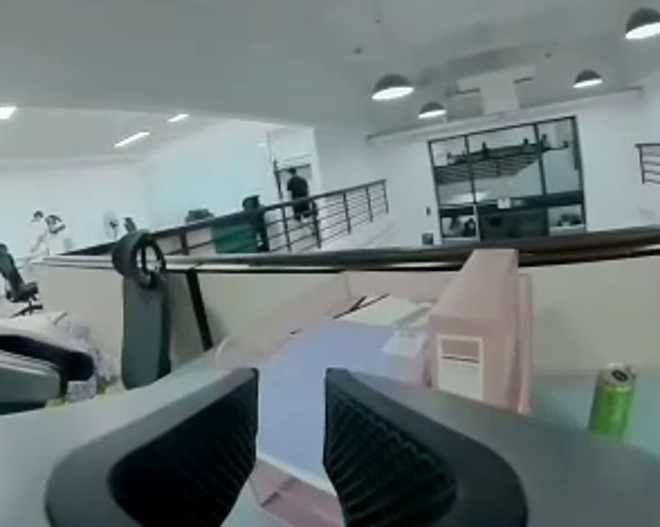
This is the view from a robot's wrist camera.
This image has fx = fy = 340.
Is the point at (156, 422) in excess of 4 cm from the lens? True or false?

true

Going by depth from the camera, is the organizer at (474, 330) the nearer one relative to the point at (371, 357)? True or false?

true

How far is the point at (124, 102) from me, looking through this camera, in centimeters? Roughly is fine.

230 cm

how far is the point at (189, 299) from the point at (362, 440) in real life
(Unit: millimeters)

1093 mm

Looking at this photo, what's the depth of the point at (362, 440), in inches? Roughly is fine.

4 in

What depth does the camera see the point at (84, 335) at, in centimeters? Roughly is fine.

44 cm

